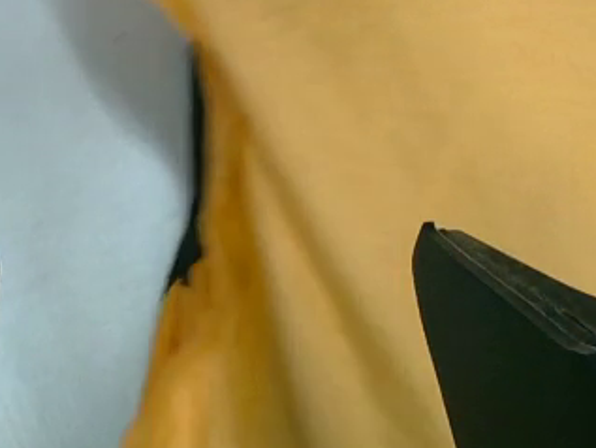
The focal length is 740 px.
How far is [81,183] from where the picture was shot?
42.1 cm

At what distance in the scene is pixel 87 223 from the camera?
41.9 cm

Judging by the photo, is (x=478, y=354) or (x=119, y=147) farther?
(x=119, y=147)

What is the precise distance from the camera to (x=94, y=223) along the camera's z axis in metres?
0.420

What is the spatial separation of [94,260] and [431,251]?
1.003 ft

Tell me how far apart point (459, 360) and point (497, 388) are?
1.5 centimetres

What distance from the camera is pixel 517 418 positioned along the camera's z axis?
111 millimetres

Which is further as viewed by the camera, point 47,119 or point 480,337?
point 47,119

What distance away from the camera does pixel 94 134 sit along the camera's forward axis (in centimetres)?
42.5

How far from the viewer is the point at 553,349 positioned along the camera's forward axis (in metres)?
0.099

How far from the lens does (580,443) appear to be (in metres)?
0.094

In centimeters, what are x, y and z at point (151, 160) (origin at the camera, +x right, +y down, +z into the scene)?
(-8.6, -3.7, 42.9)

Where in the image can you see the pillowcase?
(491,68)

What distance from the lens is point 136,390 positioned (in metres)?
0.416

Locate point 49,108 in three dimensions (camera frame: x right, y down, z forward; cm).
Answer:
(-14.7, -6.8, 42.2)

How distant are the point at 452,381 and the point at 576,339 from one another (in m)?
0.046
